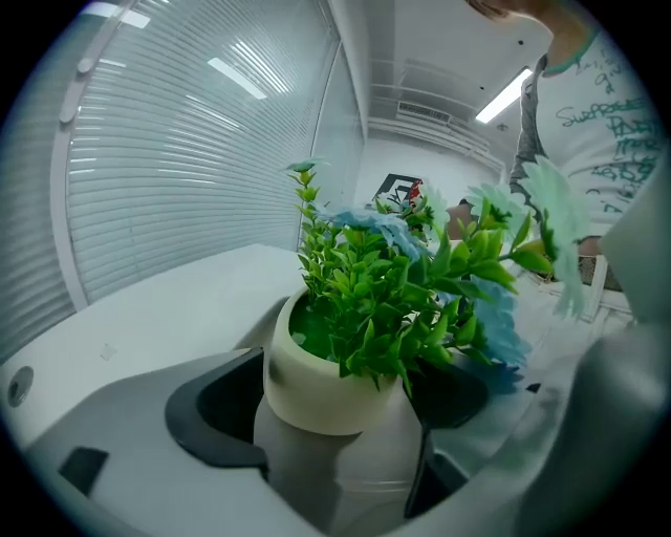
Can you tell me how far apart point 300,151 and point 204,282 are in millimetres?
903

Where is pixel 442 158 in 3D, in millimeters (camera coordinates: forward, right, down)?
(2429, 2143, -2221)

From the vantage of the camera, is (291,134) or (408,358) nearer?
(408,358)

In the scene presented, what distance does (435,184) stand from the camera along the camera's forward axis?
259.0cm

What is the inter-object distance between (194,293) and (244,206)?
1.542 feet

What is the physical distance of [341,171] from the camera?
1.65 metres

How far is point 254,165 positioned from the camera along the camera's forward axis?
540mm

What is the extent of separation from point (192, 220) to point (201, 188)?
0.10m

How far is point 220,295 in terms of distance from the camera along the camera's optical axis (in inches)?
9.69

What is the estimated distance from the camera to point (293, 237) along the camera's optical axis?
1049 mm

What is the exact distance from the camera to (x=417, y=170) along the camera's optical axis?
259.7cm

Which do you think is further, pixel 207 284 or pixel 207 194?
pixel 207 194

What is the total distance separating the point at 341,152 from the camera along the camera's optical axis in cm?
147.3

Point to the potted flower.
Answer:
[314,383]

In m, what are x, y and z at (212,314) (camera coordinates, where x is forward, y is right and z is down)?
(0.200, -0.187, 0.068)

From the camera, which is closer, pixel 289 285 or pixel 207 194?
pixel 289 285

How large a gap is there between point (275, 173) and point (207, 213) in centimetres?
40.6

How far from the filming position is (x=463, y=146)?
80.58 inches
